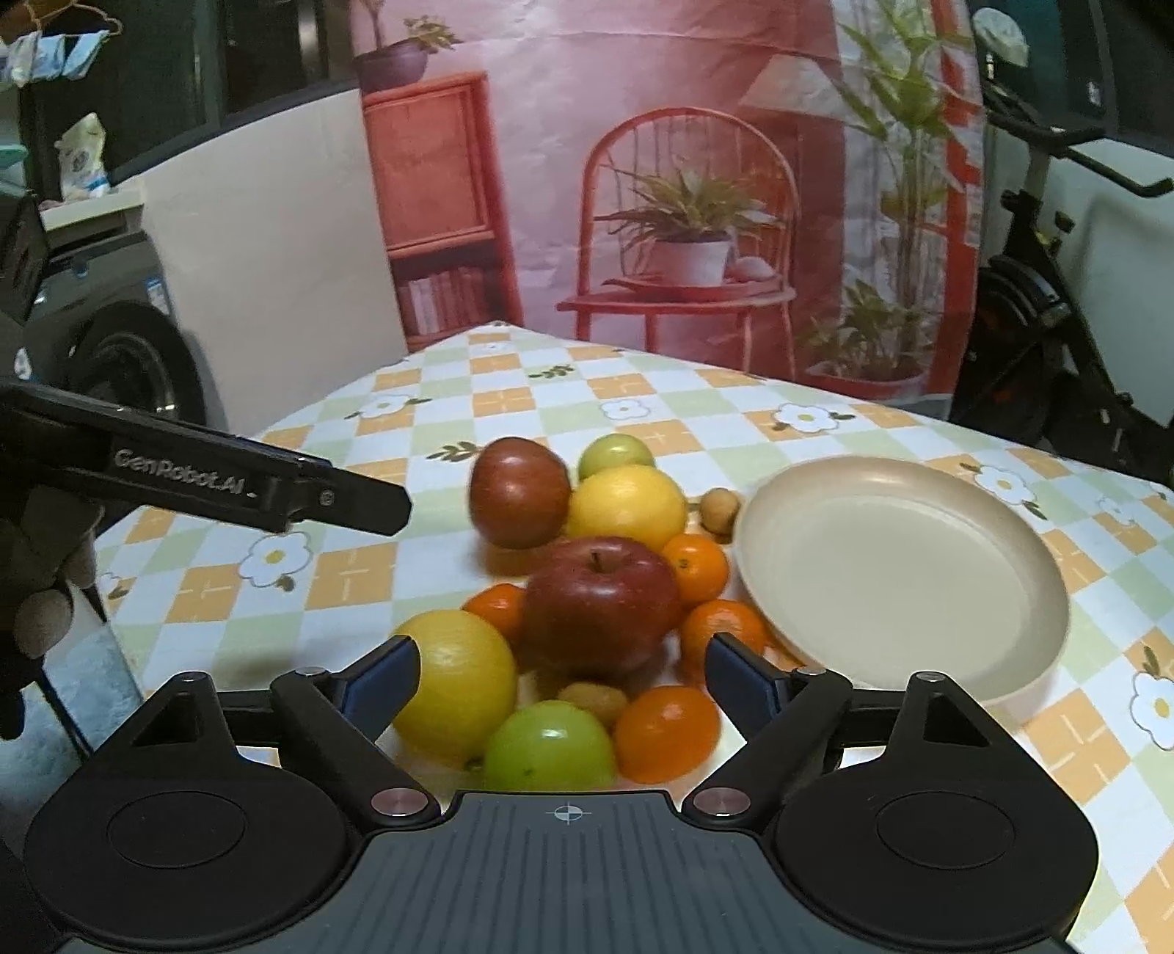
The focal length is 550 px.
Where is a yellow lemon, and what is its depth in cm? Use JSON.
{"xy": [633, 501], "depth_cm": 26.7}
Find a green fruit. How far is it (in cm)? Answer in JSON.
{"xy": [552, 746], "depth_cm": 16.7}
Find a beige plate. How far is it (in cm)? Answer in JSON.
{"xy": [886, 571], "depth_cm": 26.4}
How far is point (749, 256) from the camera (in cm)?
89.2
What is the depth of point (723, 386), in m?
0.494
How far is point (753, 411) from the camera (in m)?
0.446
